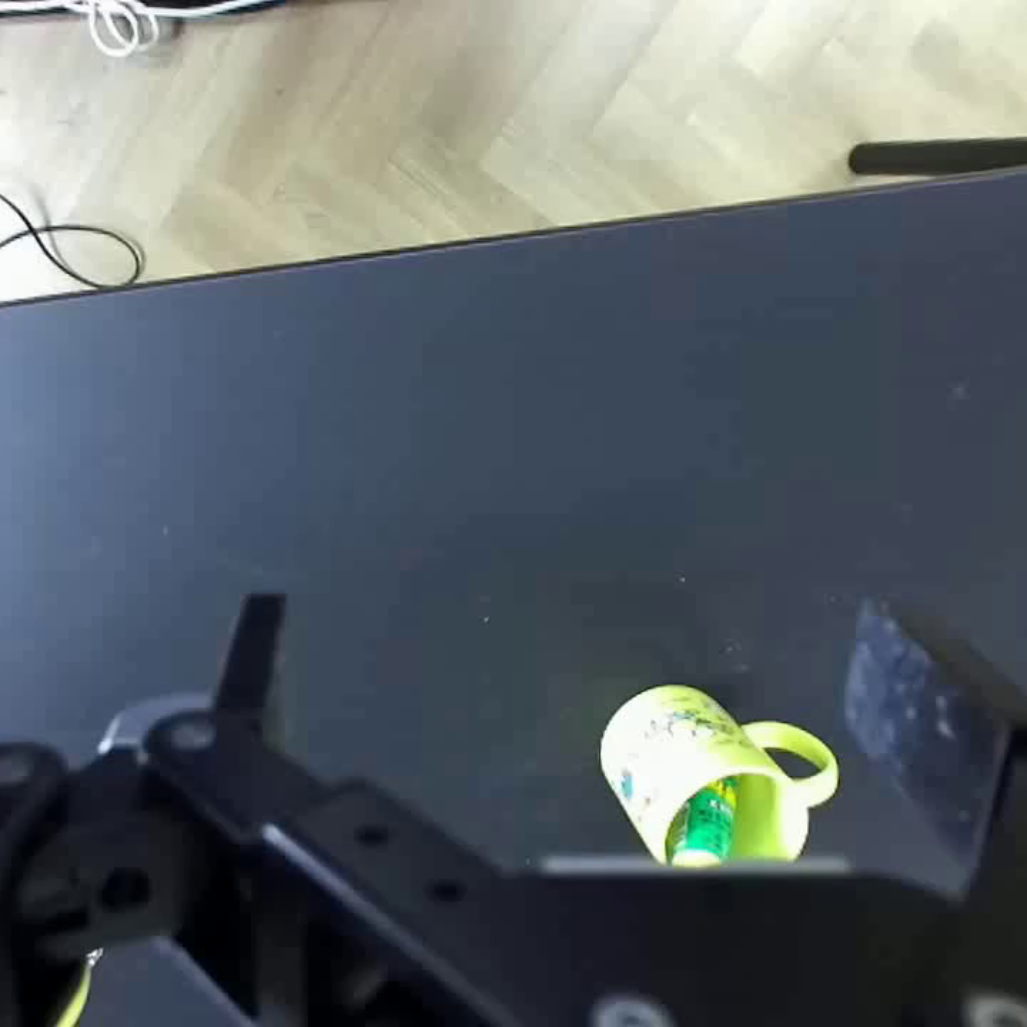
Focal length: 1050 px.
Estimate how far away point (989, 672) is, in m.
0.13
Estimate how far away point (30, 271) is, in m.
1.25
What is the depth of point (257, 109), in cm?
123.2
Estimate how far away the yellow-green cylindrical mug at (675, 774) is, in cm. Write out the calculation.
True size ≈ 12.2 cm
Opposite edges: (600, 746), (807, 823)
Apparent size = √((807 − 600)² + (823 − 746)²) = 221 px
Depth = focal length × true size ÷ apparent size = 1050 × 12.2 ÷ 221 = 58.0 cm
